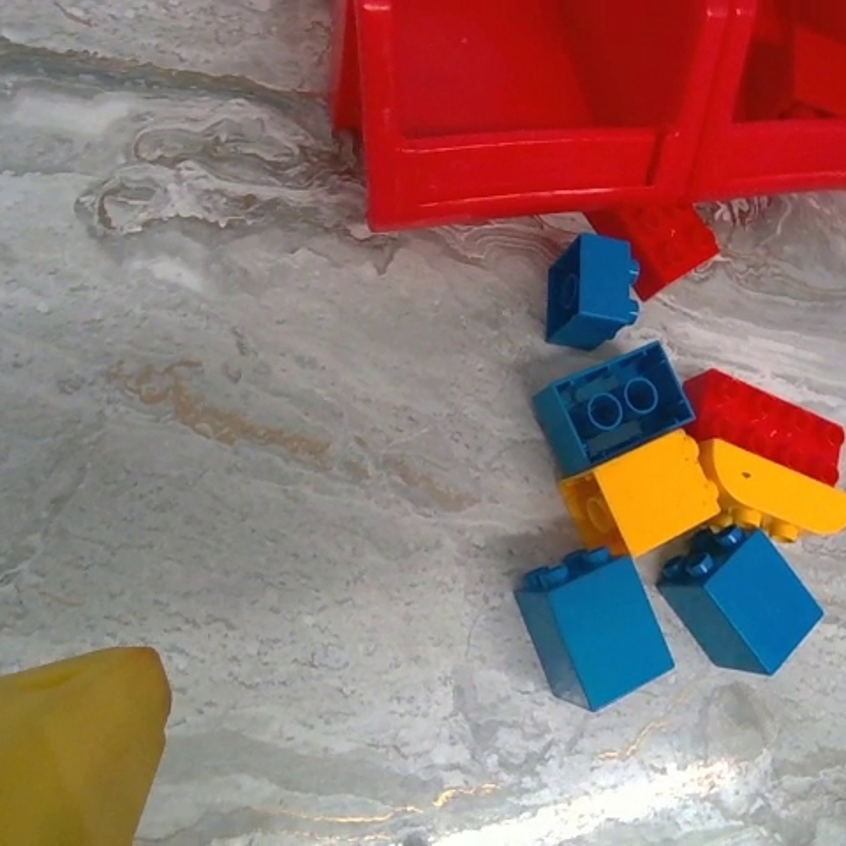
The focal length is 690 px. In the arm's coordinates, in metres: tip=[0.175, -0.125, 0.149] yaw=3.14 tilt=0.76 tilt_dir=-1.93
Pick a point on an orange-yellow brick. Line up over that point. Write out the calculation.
Orange-yellow brick: at (651, 494)
Spot straight below the gripper: (374, 638)
Gap right in the image ≈ 0.084 m
Gap up in the image ≈ 0.046 m
Image right, in the arm's axes = (cos(yaw), sin(yaw)) = (cos(3.14), sin(3.14)) = (-1.000, 0.002)
Image up, in the arm's axes = (-sin(yaw), cos(yaw)) = (-0.002, -1.000)
Move = gap right × image right + gap up × image up = 0.084 × (-1.000, 0.002) + 0.046 × (-0.002, -1.000) = (-0.084, -0.046) m
Target = tip + move = (0.175, -0.125) + (-0.084, -0.046) = (0.091, -0.171) m
Length of the move = √((-0.084)² + (-0.046)²) = 0.096 m
Lined up before moving (within 0.02 m)? 0.096 ≥ 0.02, so no
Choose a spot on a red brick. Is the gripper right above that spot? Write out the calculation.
Red brick: at (765, 423)
Spot straight below the gripper: (374, 638)
Gap right in the image ≈ 0.141 m
Gap up in the image ≈ 0.077 m
Image right, in the arm's axes = (cos(yaw), sin(yaw)) = (cos(3.14), sin(3.14)) = (-1.000, 0.002)
Image up, in the arm's axes = (-sin(yaw), cos(yaw)) = (-0.002, -1.000)
Move = gap right × image right + gap up × image up = 0.141 × (-1.000, 0.002) + 0.077 × (-0.002, -1.000) = (-0.141, -0.077) m
Target = tip + move = (0.175, -0.125) + (-0.141, -0.077) = (0.034, -0.202) m
Length of the move = √((-0.141)² + (-0.077)²) = 0.161 m
Lined up (within 0.02 m)? 0.161 ≥ 0.02, so no
